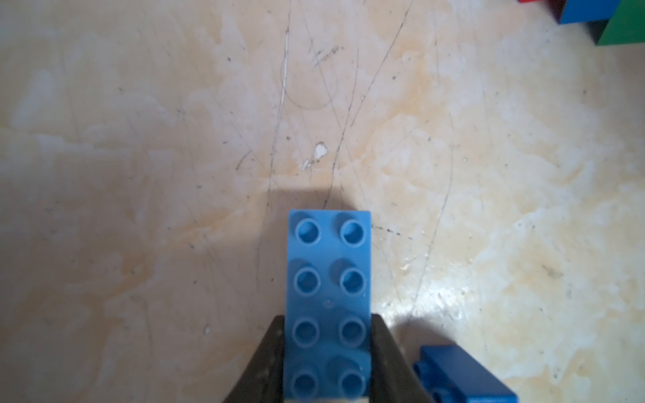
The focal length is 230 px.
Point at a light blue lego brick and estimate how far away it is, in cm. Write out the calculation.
Location: (328, 318)
Edges: (286, 305), (370, 305)
Size in the image = 370 - 286 = 84 px
Physical size ≈ 3.0 cm
Depth = focal length × physical size / size in the image = 230 × 3.0 / 84 = 8.2 cm
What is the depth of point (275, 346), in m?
0.07
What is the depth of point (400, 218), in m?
0.11
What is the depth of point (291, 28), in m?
0.11
